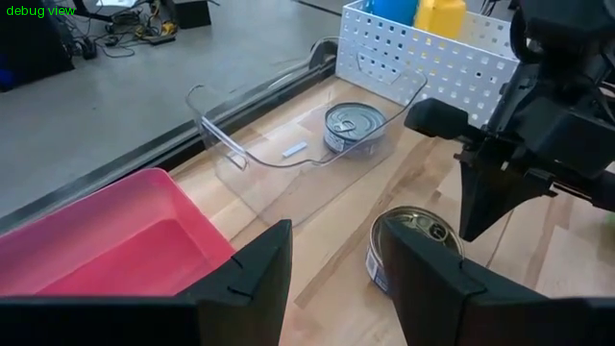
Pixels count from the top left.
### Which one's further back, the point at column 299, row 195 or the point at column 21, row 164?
the point at column 21, row 164

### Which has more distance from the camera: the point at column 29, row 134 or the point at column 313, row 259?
the point at column 29, row 134

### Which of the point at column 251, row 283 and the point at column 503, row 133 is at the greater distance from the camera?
the point at column 503, row 133

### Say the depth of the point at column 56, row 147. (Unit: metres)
about 1.649 m

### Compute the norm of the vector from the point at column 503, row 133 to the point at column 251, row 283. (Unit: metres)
about 0.260 m

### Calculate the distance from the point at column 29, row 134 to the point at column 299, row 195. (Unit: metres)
about 2.070 m

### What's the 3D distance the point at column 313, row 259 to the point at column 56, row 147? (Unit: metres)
about 1.923 m

